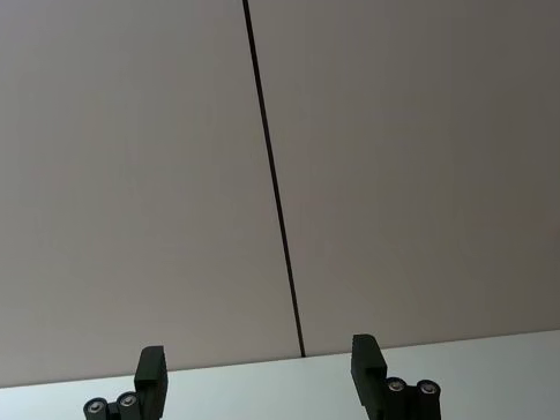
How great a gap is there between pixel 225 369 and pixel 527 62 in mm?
400

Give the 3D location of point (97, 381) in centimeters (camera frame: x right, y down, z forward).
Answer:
(-20.7, 19.4, 49.6)

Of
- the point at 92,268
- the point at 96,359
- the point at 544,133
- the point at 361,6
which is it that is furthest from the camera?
the point at 96,359

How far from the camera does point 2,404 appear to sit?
0.48 meters

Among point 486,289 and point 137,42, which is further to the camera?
point 486,289

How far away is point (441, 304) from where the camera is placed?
47.1cm

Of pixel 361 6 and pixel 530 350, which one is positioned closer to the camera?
pixel 361 6

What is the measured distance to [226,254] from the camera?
440 mm

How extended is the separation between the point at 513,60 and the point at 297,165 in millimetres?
184

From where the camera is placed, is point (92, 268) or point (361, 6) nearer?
point (361, 6)

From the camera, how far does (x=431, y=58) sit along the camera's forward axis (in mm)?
360

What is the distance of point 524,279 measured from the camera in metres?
0.46

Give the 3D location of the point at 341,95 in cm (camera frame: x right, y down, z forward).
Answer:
(4.9, -9.2, 37.2)

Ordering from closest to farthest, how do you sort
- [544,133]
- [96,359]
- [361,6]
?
[361,6] → [544,133] → [96,359]

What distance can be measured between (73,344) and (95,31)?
1.096 feet

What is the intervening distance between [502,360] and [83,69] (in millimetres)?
471

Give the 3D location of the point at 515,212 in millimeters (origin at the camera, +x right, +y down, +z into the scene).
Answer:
(212, 3, 423)

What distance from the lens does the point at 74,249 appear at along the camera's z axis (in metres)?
0.43

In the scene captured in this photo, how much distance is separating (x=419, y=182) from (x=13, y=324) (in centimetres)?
44.7

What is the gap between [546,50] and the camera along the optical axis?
0.36 m

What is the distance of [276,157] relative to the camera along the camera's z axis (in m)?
0.40

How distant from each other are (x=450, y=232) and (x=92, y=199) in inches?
13.12

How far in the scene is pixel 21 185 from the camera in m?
0.40
